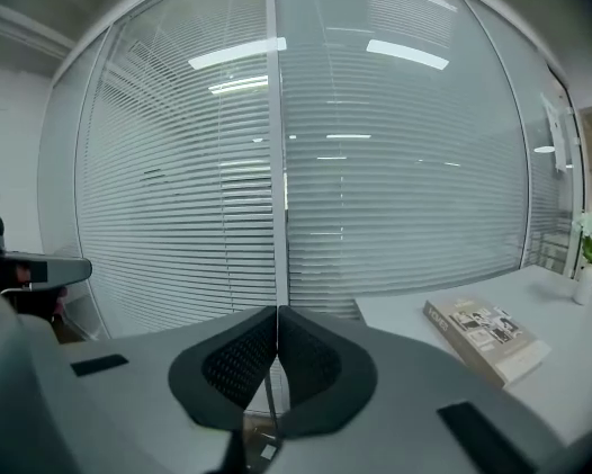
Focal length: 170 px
What's the range from the camera to the spot at pixel (347, 199) (inches)? Use a full sentence. -> The depth of the spot at pixel (347, 199) is 16.3 inches.
What's the range from the camera to the spot at pixel (202, 217) (inches)? Use a full sentence. -> The depth of the spot at pixel (202, 217) is 17.2 inches.
What's the range from the camera to the spot at pixel (281, 279) (inches)? Use a full sentence. -> The depth of the spot at pixel (281, 279) is 17.3 inches.
What's the range from the camera to the spot at pixel (335, 113) (inches)? Use a full sentence. -> The depth of the spot at pixel (335, 113) is 14.6 inches.
What's the range from the camera to the spot at pixel (181, 262) (inches)? Use a full sentence. -> The depth of the spot at pixel (181, 262) is 18.3 inches.
What's the range from the camera to the spot at pixel (305, 230) (inches)? Use a full sentence. -> The depth of the spot at pixel (305, 230) is 17.1 inches.
